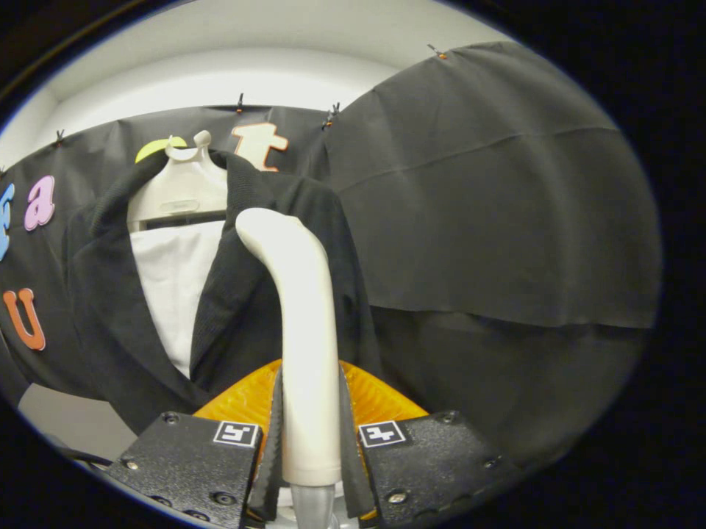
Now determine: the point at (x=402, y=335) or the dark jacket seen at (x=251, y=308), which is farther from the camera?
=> The point at (x=402, y=335)
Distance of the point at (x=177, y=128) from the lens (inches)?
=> 17.5 inches
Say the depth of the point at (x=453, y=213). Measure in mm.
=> 422 millimetres
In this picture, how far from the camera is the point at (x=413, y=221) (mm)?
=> 495 millimetres
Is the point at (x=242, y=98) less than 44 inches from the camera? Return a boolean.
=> True
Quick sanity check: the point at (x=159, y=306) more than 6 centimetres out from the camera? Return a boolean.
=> True
